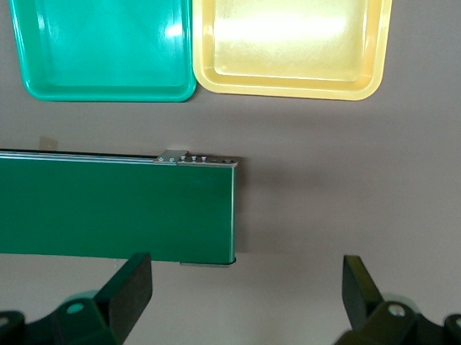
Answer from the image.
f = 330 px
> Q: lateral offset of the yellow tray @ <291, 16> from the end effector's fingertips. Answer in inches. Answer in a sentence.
The left/right displacement of the yellow tray @ <291, 16> relative to the tool tip is 1.6 inches to the right.
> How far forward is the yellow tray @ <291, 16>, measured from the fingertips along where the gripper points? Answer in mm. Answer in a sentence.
Looking down the gripper's axis, the fingertips are behind the yellow tray @ <291, 16> by 323 millimeters.
